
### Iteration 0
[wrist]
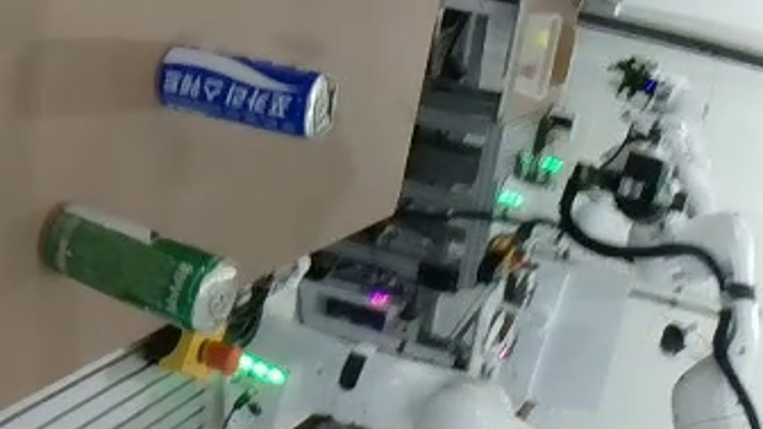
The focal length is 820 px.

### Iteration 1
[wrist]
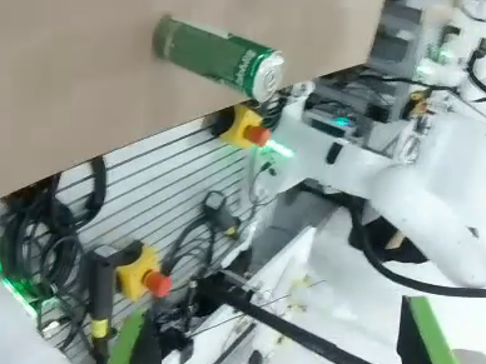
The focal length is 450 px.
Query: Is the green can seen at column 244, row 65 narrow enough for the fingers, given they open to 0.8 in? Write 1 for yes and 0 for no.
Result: 0
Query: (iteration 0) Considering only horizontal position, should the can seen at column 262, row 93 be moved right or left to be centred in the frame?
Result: right
